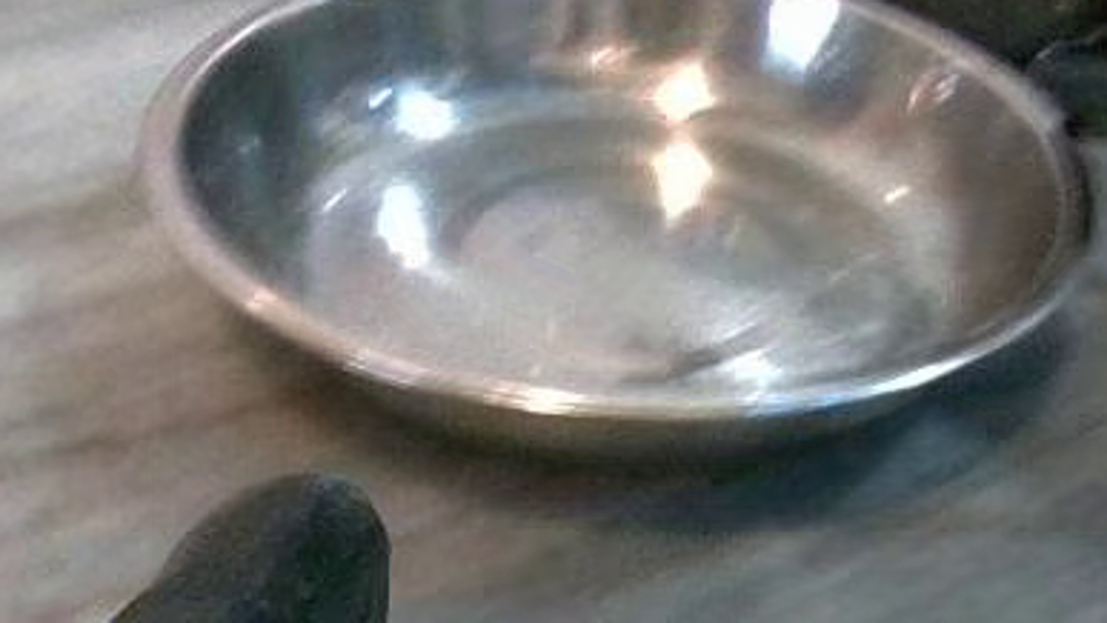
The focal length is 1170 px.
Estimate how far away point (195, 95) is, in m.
0.187
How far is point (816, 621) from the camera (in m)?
0.150
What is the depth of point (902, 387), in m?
0.155
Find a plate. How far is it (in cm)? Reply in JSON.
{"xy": [610, 204], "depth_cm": 21.3}
